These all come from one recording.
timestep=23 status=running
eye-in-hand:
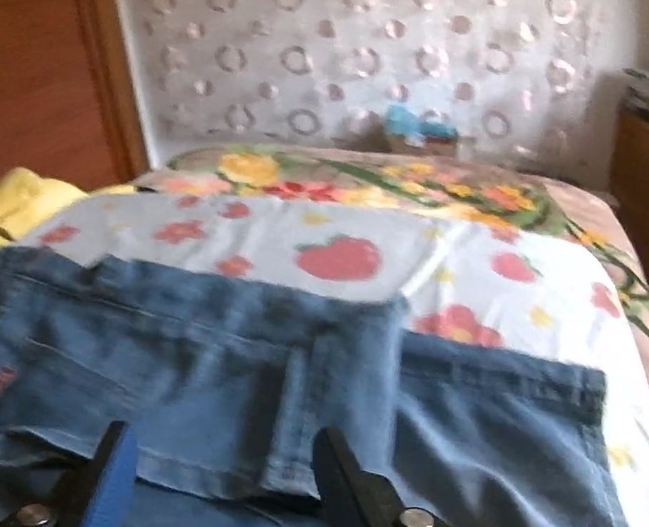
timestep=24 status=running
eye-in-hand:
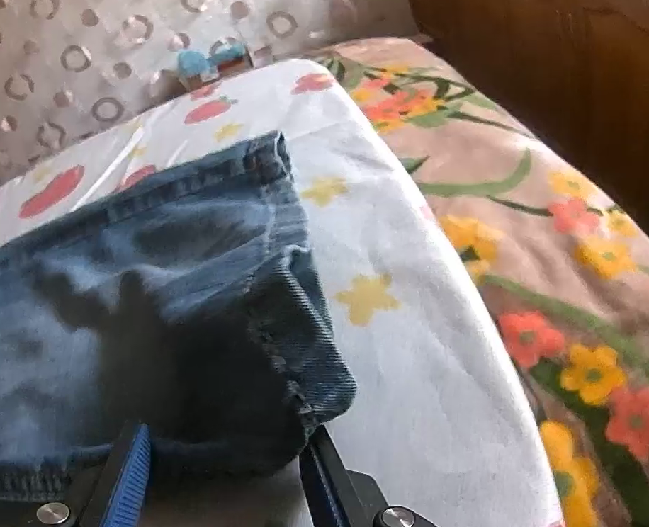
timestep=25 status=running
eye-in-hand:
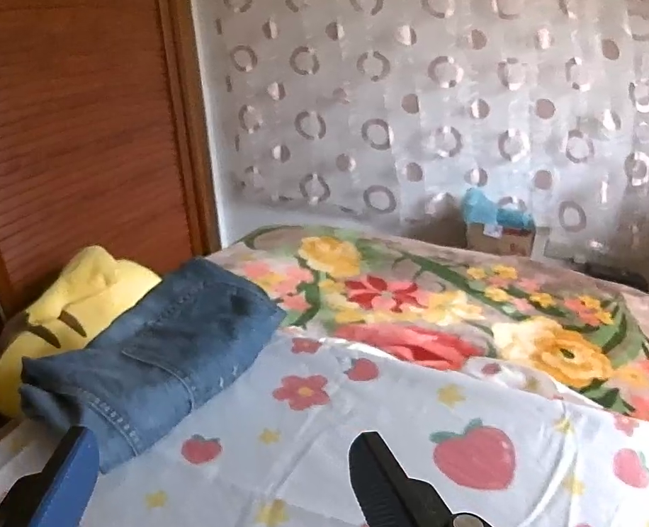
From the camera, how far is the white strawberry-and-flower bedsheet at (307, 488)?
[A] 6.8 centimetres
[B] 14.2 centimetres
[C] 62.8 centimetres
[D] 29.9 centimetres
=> D
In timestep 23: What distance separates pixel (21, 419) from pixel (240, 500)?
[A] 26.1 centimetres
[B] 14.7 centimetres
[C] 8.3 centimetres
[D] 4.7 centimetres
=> B
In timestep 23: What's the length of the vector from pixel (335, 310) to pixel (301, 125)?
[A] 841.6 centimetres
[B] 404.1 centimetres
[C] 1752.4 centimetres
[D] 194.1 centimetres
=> D
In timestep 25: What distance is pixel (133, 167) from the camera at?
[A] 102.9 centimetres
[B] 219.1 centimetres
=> A
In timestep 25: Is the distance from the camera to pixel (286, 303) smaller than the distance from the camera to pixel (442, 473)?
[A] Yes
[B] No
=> B
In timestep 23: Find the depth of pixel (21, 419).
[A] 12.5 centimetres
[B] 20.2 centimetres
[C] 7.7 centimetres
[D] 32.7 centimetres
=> B
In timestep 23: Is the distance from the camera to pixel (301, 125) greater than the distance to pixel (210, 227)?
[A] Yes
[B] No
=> A
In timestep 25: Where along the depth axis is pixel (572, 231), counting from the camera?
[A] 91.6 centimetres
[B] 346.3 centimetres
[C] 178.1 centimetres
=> C
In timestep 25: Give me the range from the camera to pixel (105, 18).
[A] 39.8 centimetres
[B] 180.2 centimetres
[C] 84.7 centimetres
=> C
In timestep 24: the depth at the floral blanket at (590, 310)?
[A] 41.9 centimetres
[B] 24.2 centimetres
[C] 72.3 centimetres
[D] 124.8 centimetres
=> A
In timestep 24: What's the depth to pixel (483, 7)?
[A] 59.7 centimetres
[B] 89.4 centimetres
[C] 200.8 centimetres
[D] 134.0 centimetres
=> D
